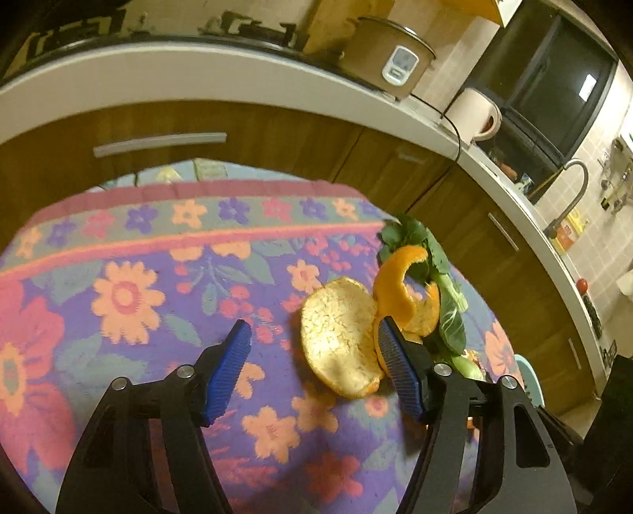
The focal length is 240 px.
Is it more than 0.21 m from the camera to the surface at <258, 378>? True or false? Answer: False
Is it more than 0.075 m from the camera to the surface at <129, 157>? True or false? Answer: True
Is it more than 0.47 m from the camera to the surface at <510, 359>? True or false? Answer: False
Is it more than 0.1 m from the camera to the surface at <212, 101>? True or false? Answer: True
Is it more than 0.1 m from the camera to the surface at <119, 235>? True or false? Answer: True
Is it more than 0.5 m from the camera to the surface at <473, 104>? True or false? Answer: True
